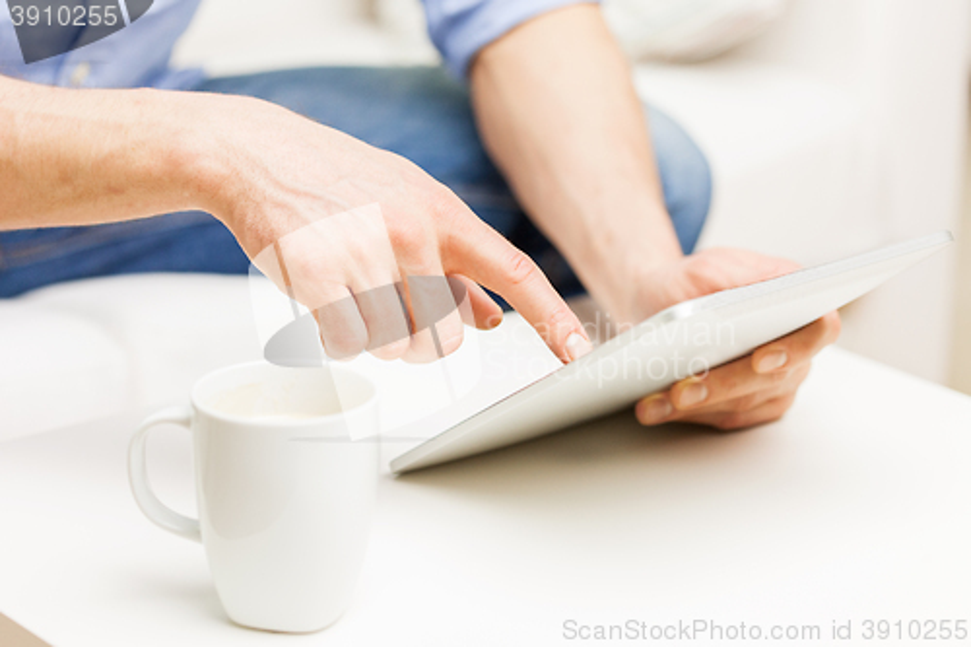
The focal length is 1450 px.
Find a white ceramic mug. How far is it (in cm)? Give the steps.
Pixel: (276, 488)
Endpoints: (265, 364), (288, 630)
Size in pixels = √((288 - 265)² + (630 - 364)²) = 267 px
Actual size ≈ 9.7 cm
Depth = focal length × actual size / size in pixels = 1450 × 9.7 / 267 = 52.7 cm
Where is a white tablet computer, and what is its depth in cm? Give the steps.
Pixel: (670, 352)
Endpoints: (391, 469), (950, 236)
Size in pixels = √((950 - 391)² + (469 - 236)²) = 606 px
Actual size ≈ 24.8 cm
Depth = focal length × actual size / size in pixels = 1450 × 24.8 / 606 = 59.3 cm
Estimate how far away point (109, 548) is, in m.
0.597
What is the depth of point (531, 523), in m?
0.630
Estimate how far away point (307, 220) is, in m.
0.541
